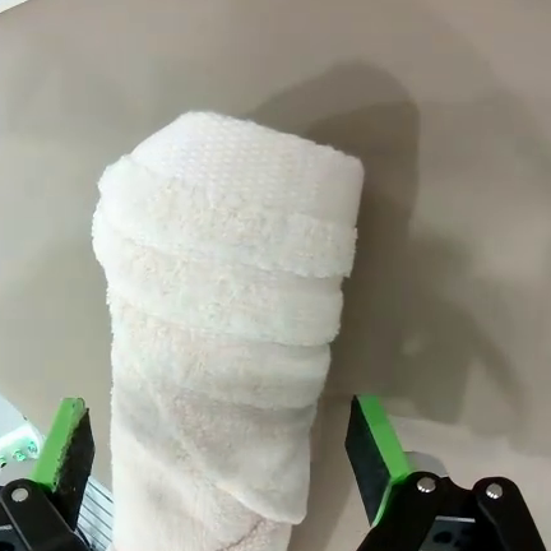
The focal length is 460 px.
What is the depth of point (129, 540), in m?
0.151
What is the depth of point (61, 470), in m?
0.102
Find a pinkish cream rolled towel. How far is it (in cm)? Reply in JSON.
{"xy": [228, 318], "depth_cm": 11.5}
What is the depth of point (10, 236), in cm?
29.7
